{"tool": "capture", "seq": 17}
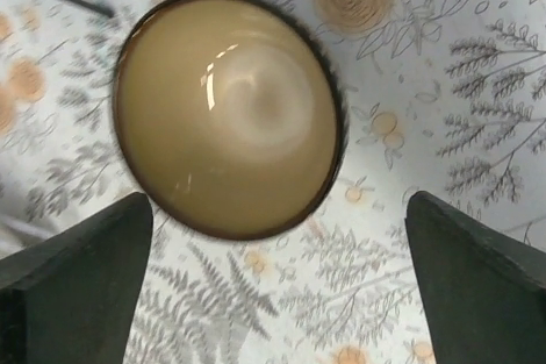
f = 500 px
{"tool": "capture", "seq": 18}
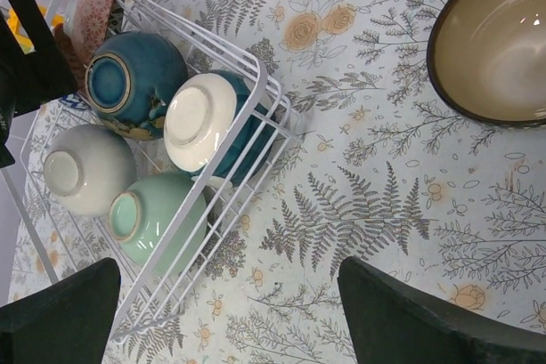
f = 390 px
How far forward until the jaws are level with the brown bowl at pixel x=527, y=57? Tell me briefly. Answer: 169 mm along the approach axis.
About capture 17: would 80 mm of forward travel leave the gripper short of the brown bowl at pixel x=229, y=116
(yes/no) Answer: Yes
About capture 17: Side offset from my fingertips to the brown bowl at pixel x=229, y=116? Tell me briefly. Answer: Roughly 27 mm to the left.
